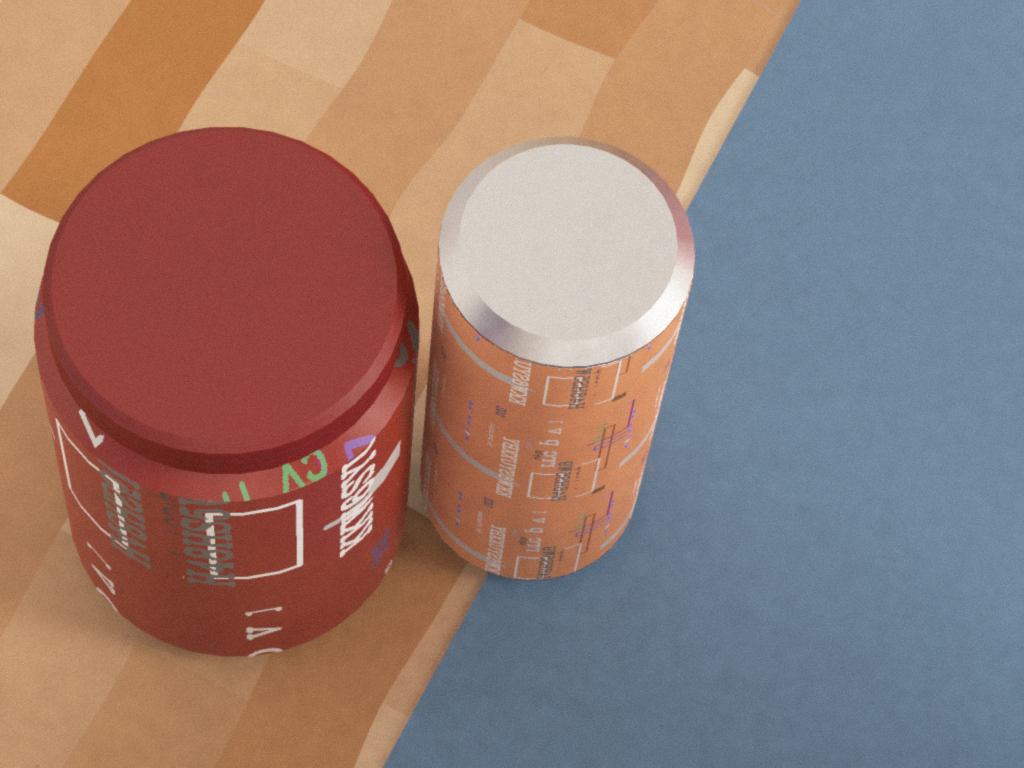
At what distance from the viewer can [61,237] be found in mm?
640

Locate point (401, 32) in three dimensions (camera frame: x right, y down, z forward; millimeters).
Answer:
(-29, -92, 809)

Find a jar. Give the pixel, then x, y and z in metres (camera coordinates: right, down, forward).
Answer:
(230, 387), at (-0.057, 0.001, 0.629)

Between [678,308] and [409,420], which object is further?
[409,420]

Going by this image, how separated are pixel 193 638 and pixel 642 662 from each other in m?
0.108

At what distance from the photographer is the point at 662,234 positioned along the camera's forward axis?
2.091ft

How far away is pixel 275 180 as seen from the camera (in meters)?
0.648

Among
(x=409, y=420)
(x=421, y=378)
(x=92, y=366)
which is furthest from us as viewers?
(x=421, y=378)

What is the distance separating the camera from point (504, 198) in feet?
2.095

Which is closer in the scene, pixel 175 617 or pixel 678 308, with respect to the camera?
pixel 678 308

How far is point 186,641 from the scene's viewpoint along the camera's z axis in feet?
2.378

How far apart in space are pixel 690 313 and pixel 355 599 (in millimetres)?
118

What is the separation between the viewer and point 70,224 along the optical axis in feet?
2.105

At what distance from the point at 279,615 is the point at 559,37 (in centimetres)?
18.8

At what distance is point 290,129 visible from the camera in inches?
31.31

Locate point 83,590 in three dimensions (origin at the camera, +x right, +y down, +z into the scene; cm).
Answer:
(-10.3, 4.9, 74.1)

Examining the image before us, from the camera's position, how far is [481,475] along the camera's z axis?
2.273 feet

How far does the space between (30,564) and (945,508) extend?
223 mm
